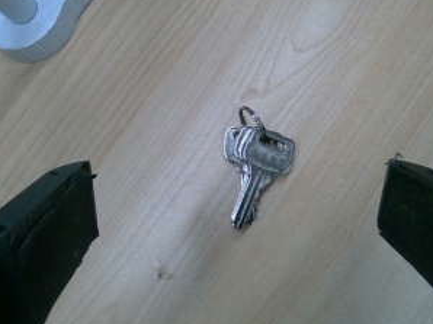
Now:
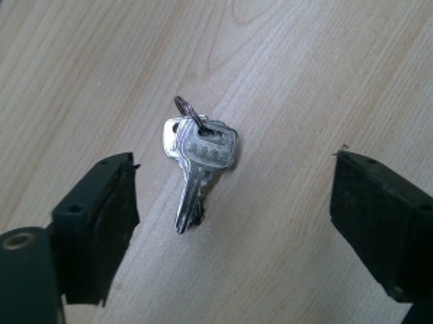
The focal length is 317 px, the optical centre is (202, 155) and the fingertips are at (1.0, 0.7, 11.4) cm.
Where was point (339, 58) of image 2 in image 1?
[385, 87]
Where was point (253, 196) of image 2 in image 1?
[303, 202]
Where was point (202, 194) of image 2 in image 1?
[259, 195]
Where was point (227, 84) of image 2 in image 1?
[284, 101]
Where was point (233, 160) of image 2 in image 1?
[289, 167]
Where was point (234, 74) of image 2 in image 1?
[291, 93]
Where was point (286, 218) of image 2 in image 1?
[333, 224]
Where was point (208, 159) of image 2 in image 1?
[267, 164]
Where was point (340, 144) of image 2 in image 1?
[384, 161]
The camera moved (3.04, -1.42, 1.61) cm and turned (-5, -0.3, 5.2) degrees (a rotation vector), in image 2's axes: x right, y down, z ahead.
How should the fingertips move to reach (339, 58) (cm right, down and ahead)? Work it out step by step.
In image 1: (385, 87)
Lens distortion: small
Corrected for the turn = (385, 87) rotated by (5, 0.3, -5.2) degrees = (384, 40)
Shift in x = 384 - 339 = 45 px
Pixels from centre = 384 - 202 = 182 px
Depth = (focal length * move right - pixels from centre * move ahead) / shift = (317 * 3.04 - 182 * 1.61) / 45 = (963.68 - 293.02) / 45 = 670.66 / 45 = 14.9 cm
Right of the camera = (x - centre x) * depth / focal length = (339 - 202) * 14.9 / 317 = 6.4 cm
Down from the camera = (y - centre y) * depth / focal length = (58 - 155) * 14.9 / 317 = -4.6 cm
From the fingertips = (right, down, depth) - fingertips = (6.4, -4.6, 14.9) - (1.0, 0.7, 11.4) = (5.4, -5.3, 3.5) cm
Between the fingers? no
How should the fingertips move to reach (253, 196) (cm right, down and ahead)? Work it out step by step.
In image 1: (303, 202)
Lens distortion: small
Corrected for the turn = (303, 202) rotated by (5, 0.3, -5.2) degrees = (307, 165)
Shift in x = 307 - 253 = 54 px
Pixels from centre = 307 - 202 = 105 px
Depth = (focal length * move right - pixels from centre * move ahead) / shift = (317 * 3.04 - 105 * 1.61) / 54 = (963.68 - 169.05) / 54 = 794.63 / 54 = 14.7 cm
Right of the camera = (x - centre x) * depth / focal length = (253 - 202) * 14.7 / 317 = 2.4 cm
Down from the camera = (y - centre y) * depth / focal length = (196 - 155) * 14.7 / 317 = 1.9 cm
From the fingertips = (right, down, depth) - fingertips = (2.4, 1.9, 14.7) - (1.0, 0.7, 11.4) = (1.4, 1.2, 3.3) cm
Between the fingers? no
